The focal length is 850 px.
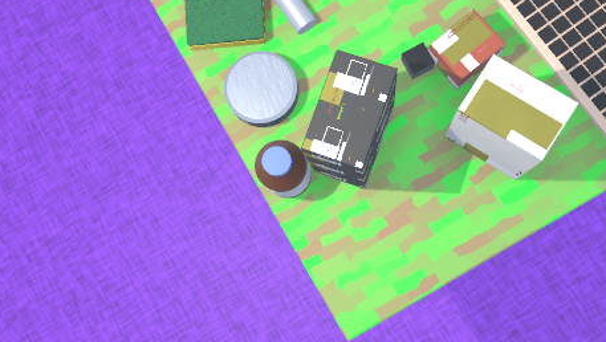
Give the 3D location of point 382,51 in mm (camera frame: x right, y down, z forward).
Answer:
(93, -141, 1001)

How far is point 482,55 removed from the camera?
936mm

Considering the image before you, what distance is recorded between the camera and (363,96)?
80.8cm

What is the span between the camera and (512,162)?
35.11 inches

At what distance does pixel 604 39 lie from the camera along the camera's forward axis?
0.964m

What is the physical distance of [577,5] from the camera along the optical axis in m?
0.971

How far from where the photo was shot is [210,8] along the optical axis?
99.7 centimetres

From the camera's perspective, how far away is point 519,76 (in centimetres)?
81.9

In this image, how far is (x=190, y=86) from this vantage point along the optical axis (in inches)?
72.76

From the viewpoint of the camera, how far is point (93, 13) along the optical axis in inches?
74.33

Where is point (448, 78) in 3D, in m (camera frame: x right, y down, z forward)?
(0.166, -0.106, 0.982)
